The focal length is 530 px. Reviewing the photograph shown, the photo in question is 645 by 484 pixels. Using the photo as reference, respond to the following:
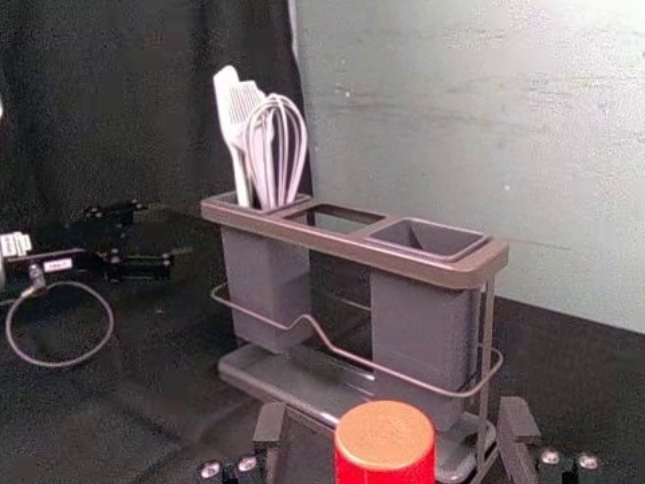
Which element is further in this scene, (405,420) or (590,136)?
(590,136)

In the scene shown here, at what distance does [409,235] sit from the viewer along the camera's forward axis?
352mm

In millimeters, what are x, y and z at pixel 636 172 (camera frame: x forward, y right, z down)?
(712, 443, -98)

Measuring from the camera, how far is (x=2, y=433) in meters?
0.437

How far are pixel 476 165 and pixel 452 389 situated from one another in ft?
2.008

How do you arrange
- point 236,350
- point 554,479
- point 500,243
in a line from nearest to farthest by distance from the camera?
point 554,479, point 500,243, point 236,350

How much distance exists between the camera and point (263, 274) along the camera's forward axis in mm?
406

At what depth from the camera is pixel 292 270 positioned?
414mm

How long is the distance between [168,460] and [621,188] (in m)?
0.681

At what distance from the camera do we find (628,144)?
707 millimetres

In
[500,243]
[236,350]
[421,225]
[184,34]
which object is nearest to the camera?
[500,243]

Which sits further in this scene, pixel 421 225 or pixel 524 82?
pixel 524 82

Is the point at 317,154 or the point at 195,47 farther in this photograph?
the point at 317,154

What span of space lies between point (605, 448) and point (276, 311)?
0.261m

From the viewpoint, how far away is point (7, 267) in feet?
1.475

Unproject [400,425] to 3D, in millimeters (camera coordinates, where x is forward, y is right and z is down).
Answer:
(153, 23, 53)

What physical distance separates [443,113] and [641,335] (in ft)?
1.647

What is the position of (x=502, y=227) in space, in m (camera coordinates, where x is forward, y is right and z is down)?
(0.870, 0.303, -0.025)

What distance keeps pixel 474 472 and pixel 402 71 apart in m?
0.710

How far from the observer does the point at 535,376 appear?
1.479 ft

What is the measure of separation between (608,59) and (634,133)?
0.356 feet

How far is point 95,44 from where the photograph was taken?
2.781ft

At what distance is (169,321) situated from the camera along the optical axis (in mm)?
576
